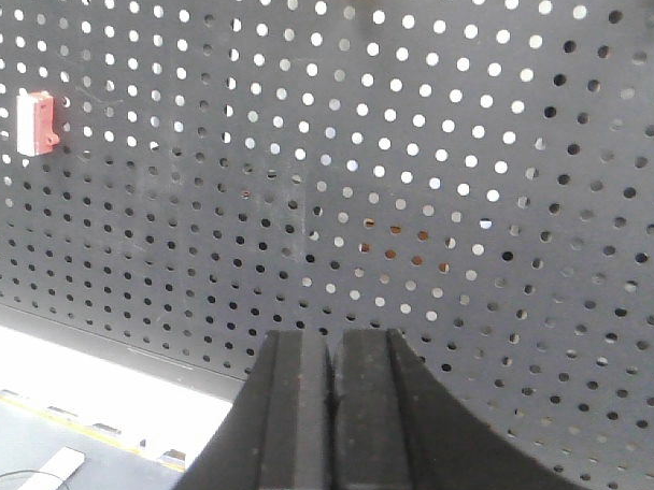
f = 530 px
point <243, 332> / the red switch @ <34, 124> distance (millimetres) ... 190
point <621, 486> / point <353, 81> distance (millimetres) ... 292
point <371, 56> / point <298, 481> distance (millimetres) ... 256
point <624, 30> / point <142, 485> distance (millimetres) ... 1413
